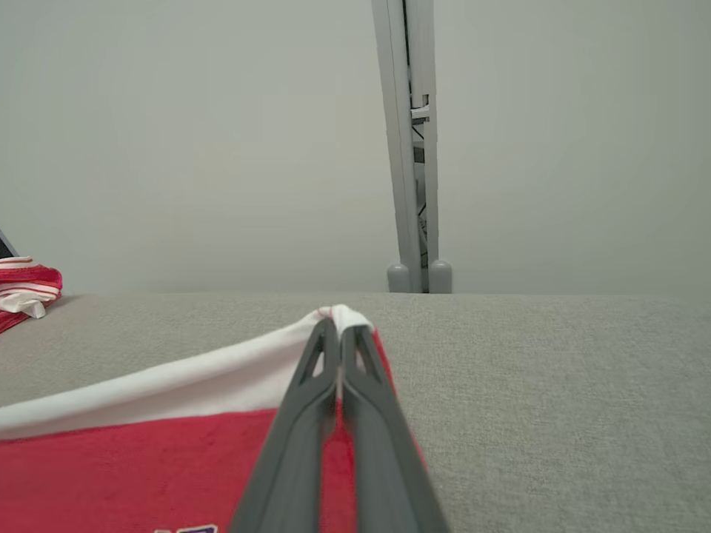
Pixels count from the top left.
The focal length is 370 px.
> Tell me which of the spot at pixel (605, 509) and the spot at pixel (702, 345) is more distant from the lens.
spot at pixel (702, 345)
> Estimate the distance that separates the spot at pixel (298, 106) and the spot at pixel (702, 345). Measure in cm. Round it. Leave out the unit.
50
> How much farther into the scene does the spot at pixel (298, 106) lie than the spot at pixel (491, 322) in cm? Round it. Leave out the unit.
20
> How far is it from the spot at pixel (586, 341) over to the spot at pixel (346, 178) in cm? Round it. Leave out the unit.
39
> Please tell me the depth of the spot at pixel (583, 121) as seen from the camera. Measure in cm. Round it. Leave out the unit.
46
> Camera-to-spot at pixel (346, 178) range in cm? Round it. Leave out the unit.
56
